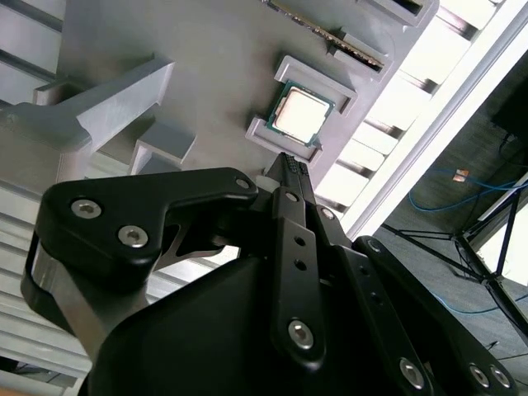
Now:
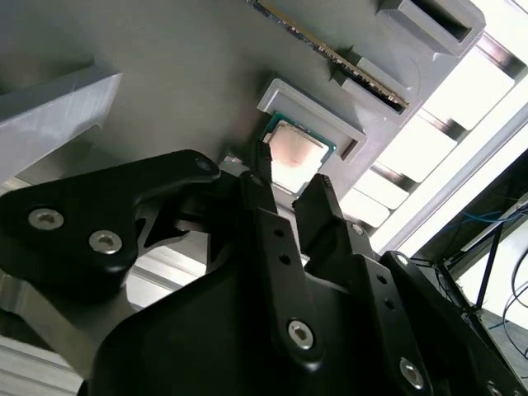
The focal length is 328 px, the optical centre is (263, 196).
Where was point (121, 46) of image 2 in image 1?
[173, 42]
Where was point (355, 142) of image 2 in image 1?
[349, 99]
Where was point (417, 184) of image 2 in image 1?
[404, 132]
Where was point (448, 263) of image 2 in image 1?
[467, 235]
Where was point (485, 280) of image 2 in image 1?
[504, 248]
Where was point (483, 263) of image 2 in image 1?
[502, 233]
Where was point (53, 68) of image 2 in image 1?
[124, 63]
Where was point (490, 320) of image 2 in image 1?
[515, 291]
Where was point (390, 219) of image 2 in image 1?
[385, 163]
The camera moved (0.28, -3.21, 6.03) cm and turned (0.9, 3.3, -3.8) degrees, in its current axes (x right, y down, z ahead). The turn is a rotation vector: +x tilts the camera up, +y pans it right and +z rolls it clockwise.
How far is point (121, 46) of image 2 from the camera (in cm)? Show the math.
Same point in image 1: (173, 42)
Lens distortion: small
Without the rotation = (173, 42) rotated by (-0.9, -3.3, 3.8) degrees = (164, 39)
Shift in x = 164 − 121 = 43 px
Pixels from centre = 164 − 263 = -99 px
Depth = (focal length × move right − pixels from centre × move ahead) ÷ shift = (328 × 0.28 − (-99) × 6.03) ÷ 43 = (91.84 − (-596.97)) ÷ 43 = 688.81 ÷ 43 = 16.0 cm
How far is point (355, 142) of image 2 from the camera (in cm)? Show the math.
Same point in image 1: (349, 99)
Lens distortion: small
Without the rotation = (349, 99) rotated by (-0.9, -3.3, 3.8) degrees = (335, 111)
Shift in y = 111 − 142 = -31 px
Pixels from centre = 111 − 196 = -85 px
Depth = (focal length × move down − pixels from centre × move ahead) ÷ shift = (328 × (-3.21) − (-85) × 6.03) ÷ (-31) = (-1052.88 − (-512.55)) ÷ (-31) = -540.33 ÷ (-31) = 17.4 cm
